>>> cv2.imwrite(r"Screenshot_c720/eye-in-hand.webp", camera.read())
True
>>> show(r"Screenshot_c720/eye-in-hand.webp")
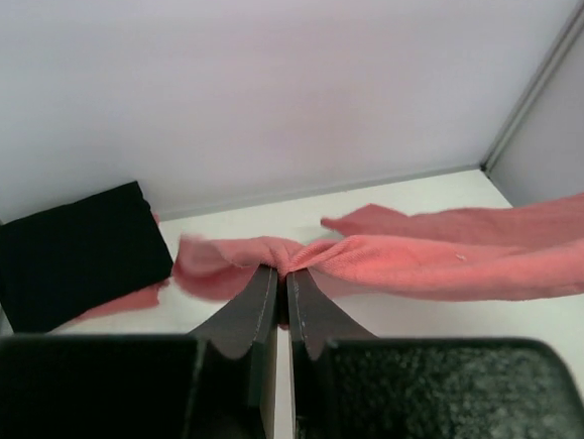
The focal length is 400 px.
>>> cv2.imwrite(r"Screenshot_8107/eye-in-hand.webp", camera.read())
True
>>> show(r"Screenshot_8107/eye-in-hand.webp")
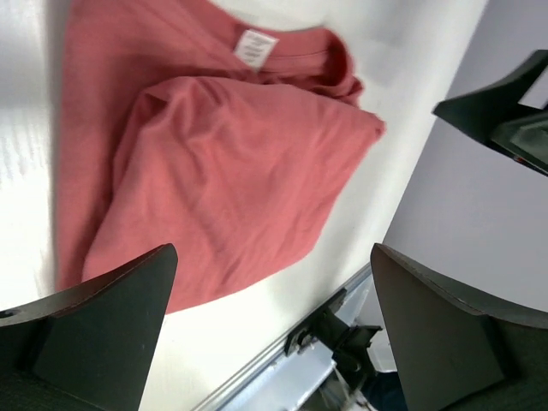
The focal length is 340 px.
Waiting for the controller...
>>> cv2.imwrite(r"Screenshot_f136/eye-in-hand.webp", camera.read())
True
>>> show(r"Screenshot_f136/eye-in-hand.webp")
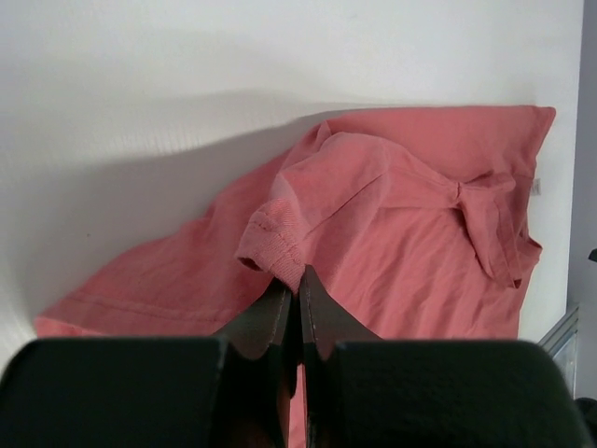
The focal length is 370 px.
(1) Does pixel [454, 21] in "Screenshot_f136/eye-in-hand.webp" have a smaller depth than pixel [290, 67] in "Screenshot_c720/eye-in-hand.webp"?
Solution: Yes
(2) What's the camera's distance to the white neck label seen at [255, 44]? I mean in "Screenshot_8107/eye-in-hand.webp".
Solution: 22.1 cm
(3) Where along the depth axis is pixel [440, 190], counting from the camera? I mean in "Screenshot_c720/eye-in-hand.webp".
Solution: 100.3 cm
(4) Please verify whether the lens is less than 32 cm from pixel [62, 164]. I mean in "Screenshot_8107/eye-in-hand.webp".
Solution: Yes
